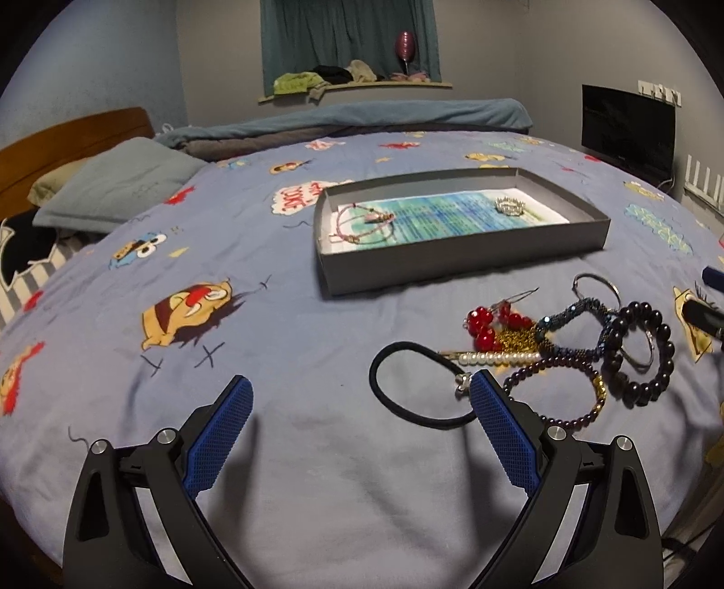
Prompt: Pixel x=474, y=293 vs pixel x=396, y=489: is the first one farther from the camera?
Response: yes

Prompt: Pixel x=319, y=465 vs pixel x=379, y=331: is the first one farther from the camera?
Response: no

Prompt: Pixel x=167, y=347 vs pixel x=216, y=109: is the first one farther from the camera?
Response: no

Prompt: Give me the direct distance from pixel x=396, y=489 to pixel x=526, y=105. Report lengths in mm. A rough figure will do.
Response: 2770mm

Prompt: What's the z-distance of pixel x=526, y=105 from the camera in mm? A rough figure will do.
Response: 1675mm

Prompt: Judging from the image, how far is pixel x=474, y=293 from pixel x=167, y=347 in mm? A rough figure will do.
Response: 228mm

